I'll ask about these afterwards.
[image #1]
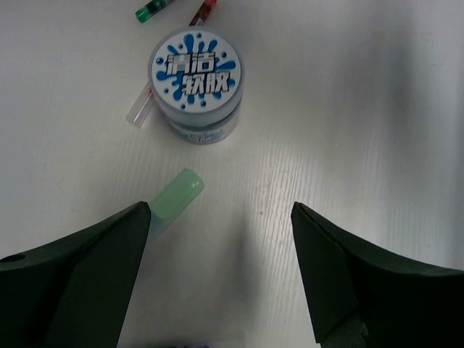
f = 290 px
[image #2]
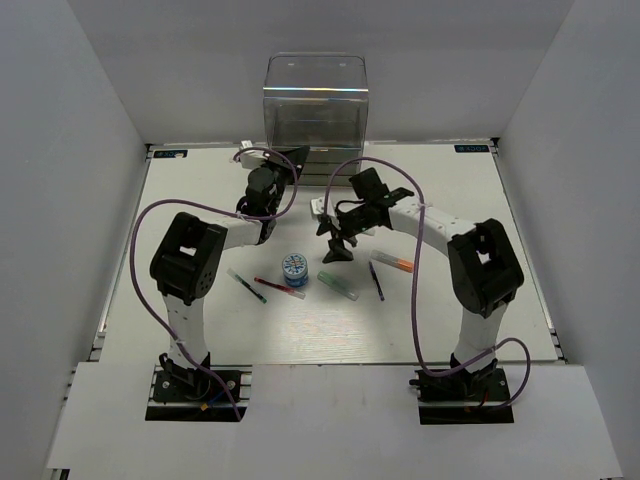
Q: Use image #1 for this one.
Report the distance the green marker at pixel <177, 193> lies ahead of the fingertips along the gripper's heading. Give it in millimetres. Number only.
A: 53
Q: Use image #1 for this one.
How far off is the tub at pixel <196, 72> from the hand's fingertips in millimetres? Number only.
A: 93
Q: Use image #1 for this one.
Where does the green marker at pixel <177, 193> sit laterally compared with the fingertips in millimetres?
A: left: 38
